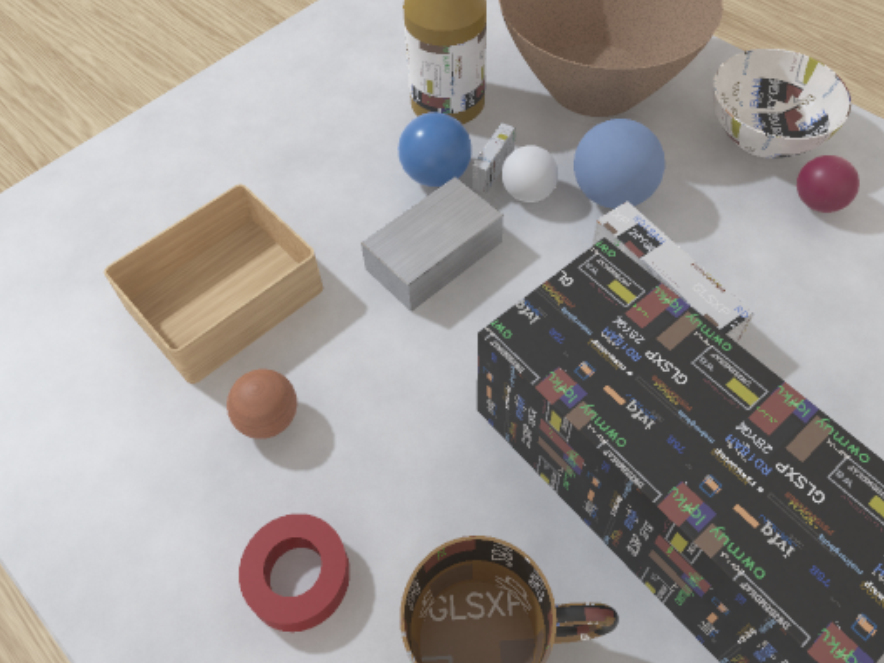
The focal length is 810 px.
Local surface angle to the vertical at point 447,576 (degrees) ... 6°
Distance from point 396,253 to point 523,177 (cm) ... 11.4 centimetres
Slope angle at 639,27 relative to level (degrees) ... 59°
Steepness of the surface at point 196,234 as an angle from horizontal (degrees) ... 90°
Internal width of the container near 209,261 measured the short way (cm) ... 8.7 centimetres
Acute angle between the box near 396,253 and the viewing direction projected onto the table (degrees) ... 50°
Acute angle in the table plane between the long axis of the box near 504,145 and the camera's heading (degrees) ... 31°
